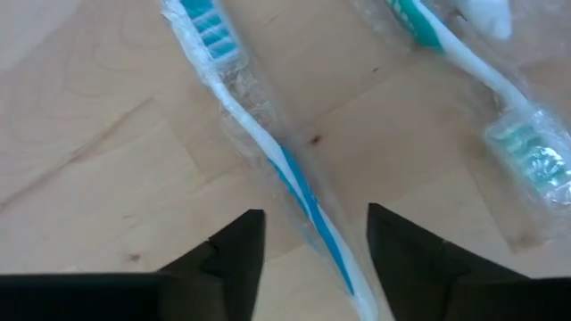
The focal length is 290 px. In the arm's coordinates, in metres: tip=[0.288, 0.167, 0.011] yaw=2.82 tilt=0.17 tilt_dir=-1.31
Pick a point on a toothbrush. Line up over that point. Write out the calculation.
Toothbrush: at (205, 34)
Going straight down, the gripper lands at: (314, 202)
Error right in the image ≈ -0.041 m
Error up in the image ≈ 0.065 m
Image right, in the arm's axes = (cos(yaw), sin(yaw)) = (cos(2.82), sin(2.82)) = (-0.949, 0.316)
Image up, in the arm's axes = (-sin(yaw), cos(yaw)) = (-0.316, -0.949)
Move = error right × image right + error up × image up = -0.041 × (-0.949, 0.316) + 0.065 × (-0.316, -0.949) = (0.018, -0.075) m
Goal = tip + move = (0.288, 0.167) + (0.018, -0.075) = (0.306, 0.092) m
Length of the move = √(0.018² + (-0.075)²) = 0.077 m
Already lined up (within 0.02 m)? 0.077 ≥ 0.02, so no
